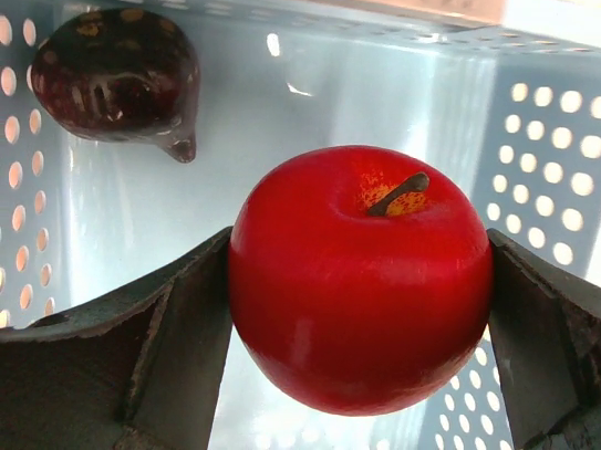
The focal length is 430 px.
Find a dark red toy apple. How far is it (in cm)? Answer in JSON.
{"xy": [360, 275], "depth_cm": 9.7}
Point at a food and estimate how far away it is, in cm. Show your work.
Location: (116, 73)
Opposite edges: (106, 141), (138, 9)
Size in the image = sqrt((138 - 106)**2 + (141 - 9)**2) = 136 px
Actual size ~ 4.6 cm
Distance from the camera = focal length * actual size / size in the image = 430 * 4.6 / 136 = 14.5 cm
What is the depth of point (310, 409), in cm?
24.8
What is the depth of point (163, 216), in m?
0.191
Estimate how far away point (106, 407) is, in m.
0.070
